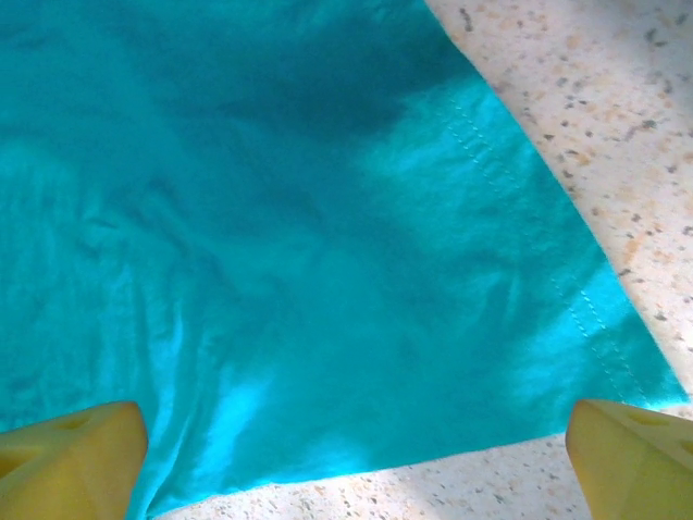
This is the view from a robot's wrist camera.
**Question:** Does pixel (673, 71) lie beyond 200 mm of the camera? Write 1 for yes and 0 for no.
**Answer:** 0

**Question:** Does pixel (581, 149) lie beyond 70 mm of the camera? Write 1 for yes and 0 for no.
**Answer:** 1

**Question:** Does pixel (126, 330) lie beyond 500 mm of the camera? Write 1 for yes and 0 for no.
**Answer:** 0

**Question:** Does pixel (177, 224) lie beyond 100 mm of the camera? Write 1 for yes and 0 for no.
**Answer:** 1

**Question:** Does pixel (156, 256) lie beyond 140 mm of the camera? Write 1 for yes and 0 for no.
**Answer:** 1

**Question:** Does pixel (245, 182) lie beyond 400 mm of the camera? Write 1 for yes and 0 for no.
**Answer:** 0

